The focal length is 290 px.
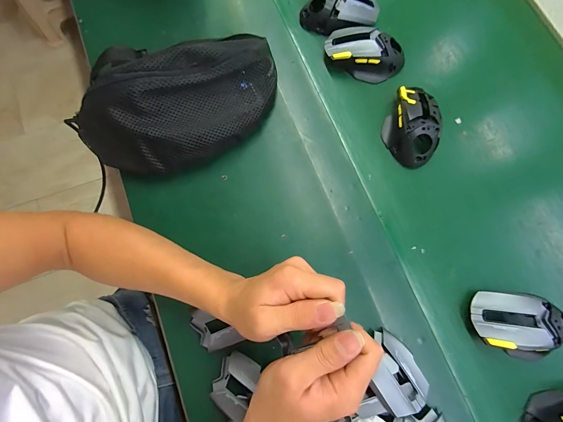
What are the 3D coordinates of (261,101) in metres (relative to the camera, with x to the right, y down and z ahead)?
(-0.028, -0.149, 0.389)

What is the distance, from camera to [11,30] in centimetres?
123.7

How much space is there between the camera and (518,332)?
0.32m

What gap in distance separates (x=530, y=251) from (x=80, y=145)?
1386 millimetres

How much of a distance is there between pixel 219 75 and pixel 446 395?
1.542ft

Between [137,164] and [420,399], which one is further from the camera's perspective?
[137,164]

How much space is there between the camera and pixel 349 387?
0.21 m

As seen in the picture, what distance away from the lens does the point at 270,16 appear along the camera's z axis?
0.45 meters

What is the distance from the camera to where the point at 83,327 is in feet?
1.26

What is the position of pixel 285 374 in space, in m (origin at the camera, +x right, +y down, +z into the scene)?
(0.003, 0.122, 0.214)

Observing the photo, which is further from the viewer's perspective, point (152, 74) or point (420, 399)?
point (152, 74)

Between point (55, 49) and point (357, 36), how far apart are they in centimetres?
140.0

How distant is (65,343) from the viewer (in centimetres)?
35.3

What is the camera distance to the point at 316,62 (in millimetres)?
441

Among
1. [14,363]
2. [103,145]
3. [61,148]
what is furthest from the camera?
[61,148]

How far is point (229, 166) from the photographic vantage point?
39.5 centimetres

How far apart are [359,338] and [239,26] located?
1.570ft

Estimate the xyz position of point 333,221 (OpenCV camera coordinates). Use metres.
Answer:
(0.069, 0.013, 0.378)

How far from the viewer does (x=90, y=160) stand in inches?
44.04

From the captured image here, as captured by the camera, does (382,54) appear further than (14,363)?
Yes

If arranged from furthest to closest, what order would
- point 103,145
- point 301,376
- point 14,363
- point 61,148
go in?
point 61,148 → point 103,145 → point 14,363 → point 301,376

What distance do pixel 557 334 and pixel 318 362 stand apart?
0.30 metres

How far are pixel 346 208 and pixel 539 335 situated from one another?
25.1 cm
